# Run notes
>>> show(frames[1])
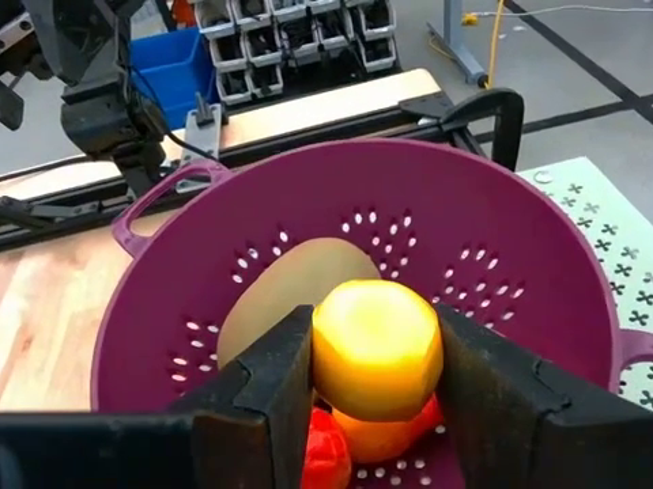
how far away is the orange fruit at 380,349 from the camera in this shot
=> The estimated depth of the orange fruit at 380,349 from the camera is 0.09m.
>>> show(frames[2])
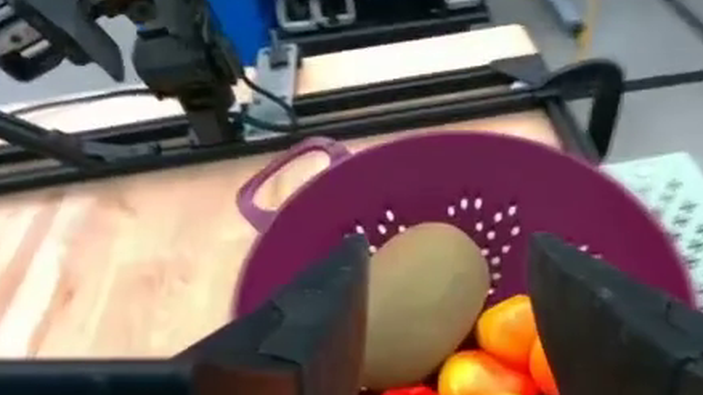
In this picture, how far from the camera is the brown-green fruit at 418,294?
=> The brown-green fruit at 418,294 sits 0.20m from the camera.
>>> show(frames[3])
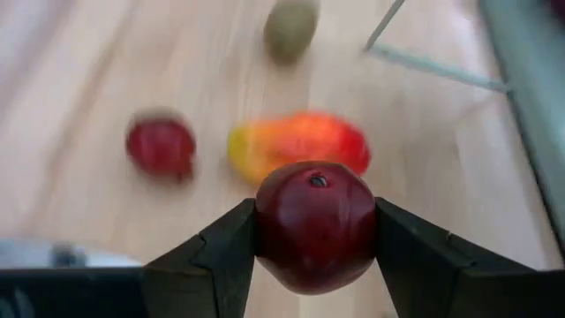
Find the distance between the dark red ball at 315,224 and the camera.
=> From the lens, the dark red ball at 315,224 is about 0.09m away.
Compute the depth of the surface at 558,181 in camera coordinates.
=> The estimated depth of the surface at 558,181 from the camera is 0.34m.
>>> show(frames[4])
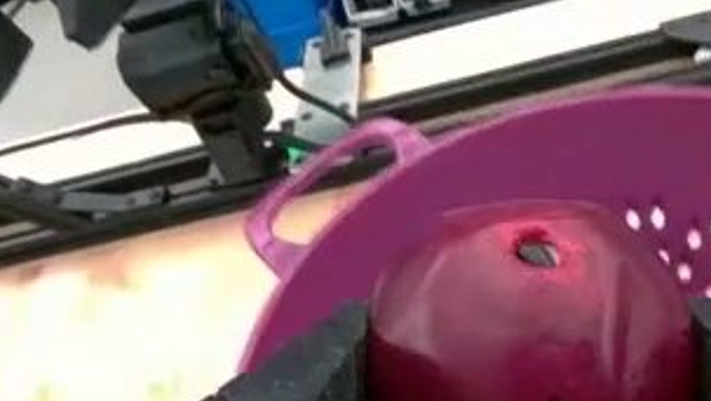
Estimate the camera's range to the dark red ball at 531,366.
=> The camera is separated from the dark red ball at 531,366 by 0.09m.
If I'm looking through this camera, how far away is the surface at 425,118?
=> Looking through the camera, the surface at 425,118 is about 0.57m away.
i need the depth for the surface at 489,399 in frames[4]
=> The depth of the surface at 489,399 in frames[4] is 0.09m.
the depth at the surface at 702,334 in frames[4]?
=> The camera depth at the surface at 702,334 in frames[4] is 0.09m.
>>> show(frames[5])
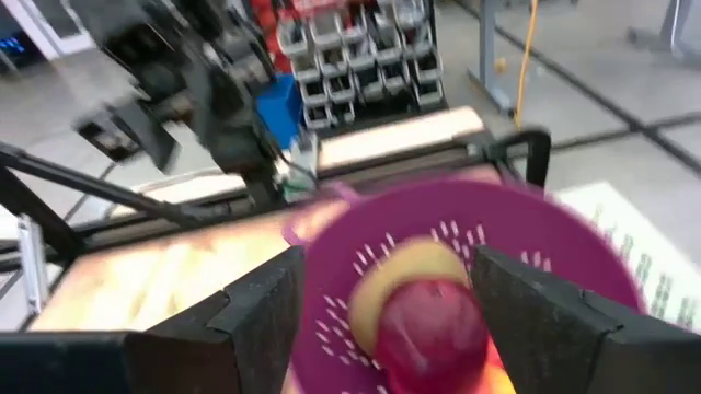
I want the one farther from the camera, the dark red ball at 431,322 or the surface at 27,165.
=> Between the dark red ball at 431,322 and the surface at 27,165, the more distant from the lens is the surface at 27,165.
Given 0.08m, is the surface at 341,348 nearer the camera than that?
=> No
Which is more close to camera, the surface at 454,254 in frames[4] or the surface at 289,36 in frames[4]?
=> Out of the surface at 454,254 in frames[4] and the surface at 289,36 in frames[4], closest to the camera is the surface at 454,254 in frames[4].
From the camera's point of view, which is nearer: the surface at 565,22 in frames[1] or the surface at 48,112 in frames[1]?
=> Of the surface at 565,22 in frames[1] and the surface at 48,112 in frames[1], the lower depth value goes to the surface at 565,22 in frames[1].
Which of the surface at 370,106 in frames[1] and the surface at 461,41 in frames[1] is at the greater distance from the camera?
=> Of the surface at 370,106 in frames[1] and the surface at 461,41 in frames[1], the camera is farther from the surface at 461,41 in frames[1].
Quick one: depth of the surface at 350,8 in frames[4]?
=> The range from the camera to the surface at 350,8 in frames[4] is 2.26m.
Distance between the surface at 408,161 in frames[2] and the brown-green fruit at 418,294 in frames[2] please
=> The straight-line distance between the surface at 408,161 in frames[2] and the brown-green fruit at 418,294 in frames[2] is 0.06m.
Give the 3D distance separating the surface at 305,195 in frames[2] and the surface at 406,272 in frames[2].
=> The distance of the surface at 305,195 in frames[2] from the surface at 406,272 in frames[2] is about 0.05m.
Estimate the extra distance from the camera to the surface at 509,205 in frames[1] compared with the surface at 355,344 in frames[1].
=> Relative to the camera, the surface at 509,205 in frames[1] is deeper than the surface at 355,344 in frames[1] by 0.06m.
